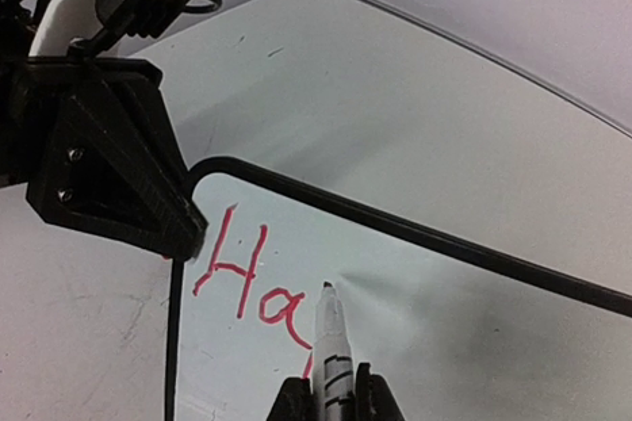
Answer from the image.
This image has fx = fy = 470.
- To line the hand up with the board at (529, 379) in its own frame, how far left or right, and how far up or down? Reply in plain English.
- It's 6.3 centimeters right and 3.6 centimeters down.
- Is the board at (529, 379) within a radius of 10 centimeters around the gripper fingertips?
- yep
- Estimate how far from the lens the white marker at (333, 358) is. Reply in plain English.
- About 10.2 centimeters from the camera.
